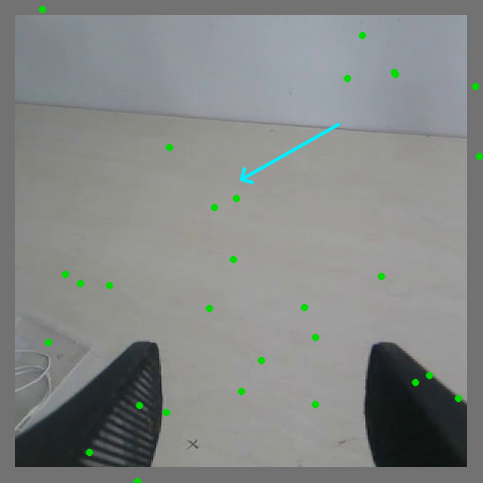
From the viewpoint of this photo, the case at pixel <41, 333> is 48.6 centimeters away.
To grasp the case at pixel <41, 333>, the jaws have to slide left.
